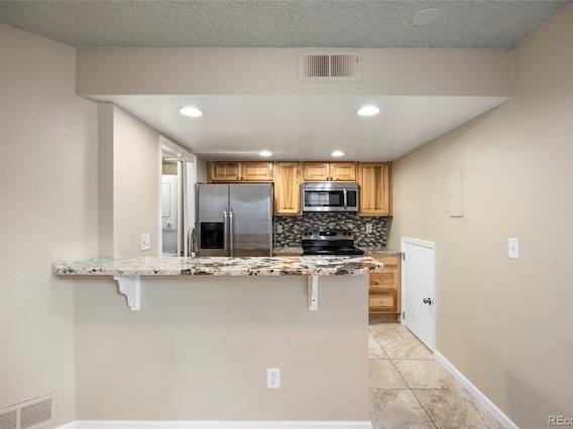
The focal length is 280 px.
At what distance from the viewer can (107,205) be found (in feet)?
5.88

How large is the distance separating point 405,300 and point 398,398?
1.46 m

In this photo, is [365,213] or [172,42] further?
[365,213]

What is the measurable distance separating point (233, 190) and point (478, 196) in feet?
7.91

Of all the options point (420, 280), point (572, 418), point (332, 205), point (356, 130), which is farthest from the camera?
point (332, 205)

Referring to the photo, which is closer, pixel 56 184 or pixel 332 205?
pixel 56 184

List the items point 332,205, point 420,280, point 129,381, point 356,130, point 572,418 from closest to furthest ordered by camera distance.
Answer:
point 572,418, point 129,381, point 356,130, point 420,280, point 332,205

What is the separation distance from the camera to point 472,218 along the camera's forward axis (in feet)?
6.74

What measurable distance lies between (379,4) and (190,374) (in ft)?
7.40

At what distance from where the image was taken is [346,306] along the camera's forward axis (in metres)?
1.63

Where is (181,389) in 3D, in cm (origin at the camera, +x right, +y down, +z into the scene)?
(-64, 106, 168)

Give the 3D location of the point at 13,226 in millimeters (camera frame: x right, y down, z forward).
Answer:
(-1440, 61, 1477)

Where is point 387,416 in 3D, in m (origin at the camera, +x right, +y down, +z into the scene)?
(0.69, 1.37, 1.85)

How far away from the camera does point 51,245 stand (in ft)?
5.22

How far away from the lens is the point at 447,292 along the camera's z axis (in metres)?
2.39

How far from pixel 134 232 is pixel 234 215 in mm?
1349

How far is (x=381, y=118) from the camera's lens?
6.78 ft

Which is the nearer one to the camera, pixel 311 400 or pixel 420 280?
pixel 311 400

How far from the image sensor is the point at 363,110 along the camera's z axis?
6.19 ft

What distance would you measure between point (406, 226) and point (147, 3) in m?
3.15

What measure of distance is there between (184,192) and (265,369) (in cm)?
228

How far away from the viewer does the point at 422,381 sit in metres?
2.24

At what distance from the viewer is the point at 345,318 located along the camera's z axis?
1626 millimetres
